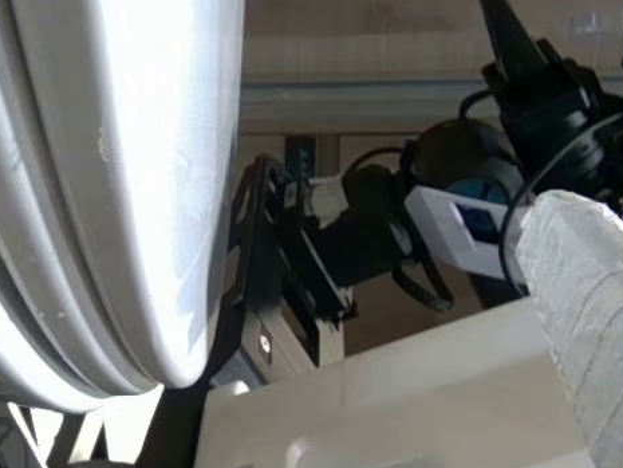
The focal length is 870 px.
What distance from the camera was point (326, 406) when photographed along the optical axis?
463 mm

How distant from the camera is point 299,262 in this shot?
2.232 feet

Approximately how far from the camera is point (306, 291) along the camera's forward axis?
26.96 inches

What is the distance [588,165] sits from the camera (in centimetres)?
68.1

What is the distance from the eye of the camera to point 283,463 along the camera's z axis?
0.437 m

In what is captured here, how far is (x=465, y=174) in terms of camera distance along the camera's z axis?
0.674m

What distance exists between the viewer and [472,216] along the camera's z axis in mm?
675
